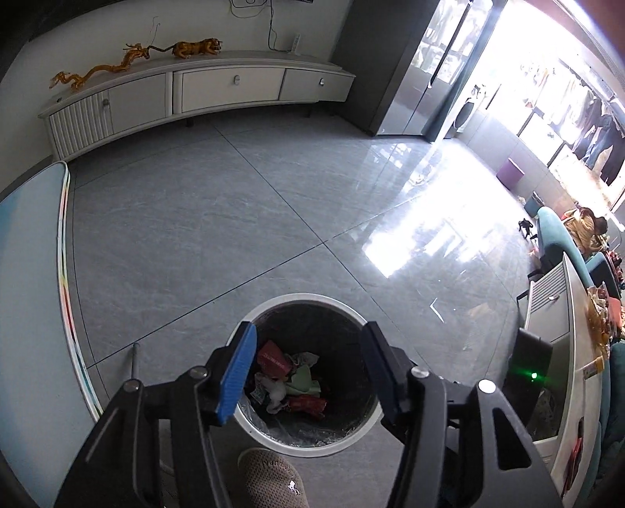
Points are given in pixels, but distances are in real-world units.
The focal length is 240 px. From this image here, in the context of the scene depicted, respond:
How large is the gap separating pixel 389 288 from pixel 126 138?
144.6 cm

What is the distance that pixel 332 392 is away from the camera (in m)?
0.45

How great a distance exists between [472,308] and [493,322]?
0.579ft

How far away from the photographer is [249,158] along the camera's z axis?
977 mm

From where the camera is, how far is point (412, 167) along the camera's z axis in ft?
4.62

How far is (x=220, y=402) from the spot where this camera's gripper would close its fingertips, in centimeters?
7.0

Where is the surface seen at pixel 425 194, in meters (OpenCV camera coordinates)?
(0.685, -0.410, 1.254)

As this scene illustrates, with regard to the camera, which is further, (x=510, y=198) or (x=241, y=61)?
(x=510, y=198)

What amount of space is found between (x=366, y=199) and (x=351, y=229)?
239 mm

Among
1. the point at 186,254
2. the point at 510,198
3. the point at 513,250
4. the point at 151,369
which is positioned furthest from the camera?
the point at 510,198

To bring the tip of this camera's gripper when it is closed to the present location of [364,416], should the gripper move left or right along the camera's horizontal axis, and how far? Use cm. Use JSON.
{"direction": "right", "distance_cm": 8.2}

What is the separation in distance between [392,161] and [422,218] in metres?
0.50

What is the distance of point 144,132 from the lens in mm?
922

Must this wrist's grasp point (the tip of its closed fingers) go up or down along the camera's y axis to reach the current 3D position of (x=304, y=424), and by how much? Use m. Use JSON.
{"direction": "down", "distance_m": 0.231}

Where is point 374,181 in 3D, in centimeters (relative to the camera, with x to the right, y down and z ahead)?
(33.3, -41.6, 114.1)

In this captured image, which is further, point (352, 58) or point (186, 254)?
point (352, 58)

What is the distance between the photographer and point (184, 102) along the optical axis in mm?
817

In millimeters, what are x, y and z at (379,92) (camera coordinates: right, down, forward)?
(464, -1136, 1248)

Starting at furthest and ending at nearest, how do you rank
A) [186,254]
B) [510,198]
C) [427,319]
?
[510,198] > [427,319] > [186,254]

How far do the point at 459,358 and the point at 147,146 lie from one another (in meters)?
1.62

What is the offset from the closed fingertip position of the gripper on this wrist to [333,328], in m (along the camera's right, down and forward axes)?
(0.042, 0.079, 0.281)

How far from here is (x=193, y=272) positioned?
621 mm

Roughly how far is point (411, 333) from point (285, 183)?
73.3 cm

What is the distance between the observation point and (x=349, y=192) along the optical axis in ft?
3.36

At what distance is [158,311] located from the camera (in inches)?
20.85

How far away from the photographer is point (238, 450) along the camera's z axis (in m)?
0.41
